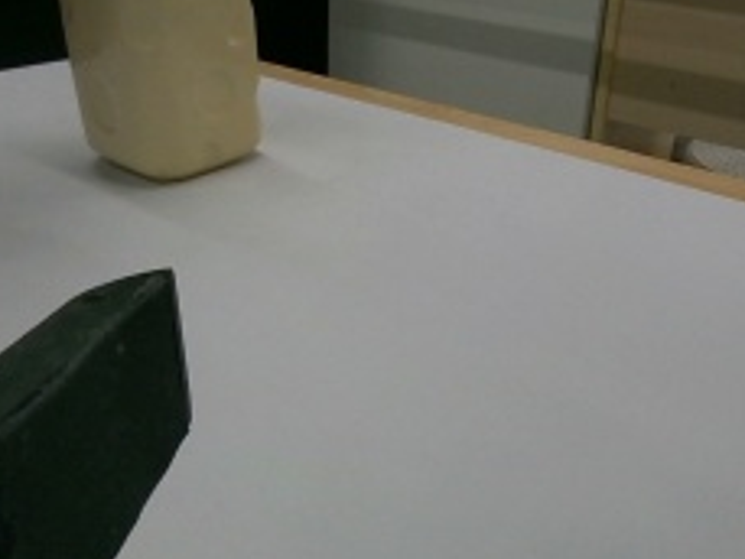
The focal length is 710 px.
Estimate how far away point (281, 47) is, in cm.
152.5
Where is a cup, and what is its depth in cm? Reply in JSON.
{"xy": [161, 17], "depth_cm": 34.9}
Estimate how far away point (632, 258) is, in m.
0.336
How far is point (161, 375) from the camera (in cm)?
8.4
